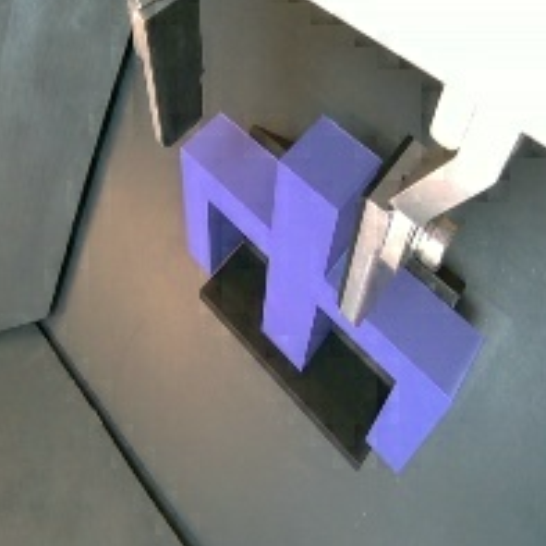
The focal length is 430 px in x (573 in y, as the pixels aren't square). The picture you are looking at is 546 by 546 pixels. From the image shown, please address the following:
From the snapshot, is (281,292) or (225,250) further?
(225,250)

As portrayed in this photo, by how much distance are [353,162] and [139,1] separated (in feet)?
0.30

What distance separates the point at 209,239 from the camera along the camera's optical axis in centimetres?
24.9

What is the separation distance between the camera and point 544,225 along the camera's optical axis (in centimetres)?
21.8

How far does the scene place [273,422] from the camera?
0.29m

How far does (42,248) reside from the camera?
35.4cm

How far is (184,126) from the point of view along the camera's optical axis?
167 millimetres

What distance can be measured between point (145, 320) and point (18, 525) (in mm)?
157

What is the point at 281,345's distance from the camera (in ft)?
0.81

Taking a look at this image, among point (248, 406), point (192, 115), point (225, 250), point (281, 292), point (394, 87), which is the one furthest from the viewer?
point (248, 406)

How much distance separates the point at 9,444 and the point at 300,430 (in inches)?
9.83

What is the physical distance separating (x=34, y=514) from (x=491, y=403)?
12.89 inches

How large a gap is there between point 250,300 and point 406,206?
0.539ft

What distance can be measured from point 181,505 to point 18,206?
8.87 inches

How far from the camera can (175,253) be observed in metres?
0.32

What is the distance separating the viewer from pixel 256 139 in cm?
23.1

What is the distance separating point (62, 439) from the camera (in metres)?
0.35

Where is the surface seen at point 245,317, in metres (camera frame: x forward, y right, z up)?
(0.257, -0.017, -0.020)

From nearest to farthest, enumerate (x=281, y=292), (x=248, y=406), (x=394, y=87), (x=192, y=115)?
(x=192, y=115) → (x=281, y=292) → (x=394, y=87) → (x=248, y=406)

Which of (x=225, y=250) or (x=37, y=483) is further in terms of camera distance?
(x=37, y=483)

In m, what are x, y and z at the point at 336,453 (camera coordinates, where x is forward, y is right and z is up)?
(0.270, 0.039, -0.084)

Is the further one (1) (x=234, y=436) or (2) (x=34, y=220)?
(2) (x=34, y=220)

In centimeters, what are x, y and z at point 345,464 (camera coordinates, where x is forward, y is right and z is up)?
(26.8, 4.4, -8.9)
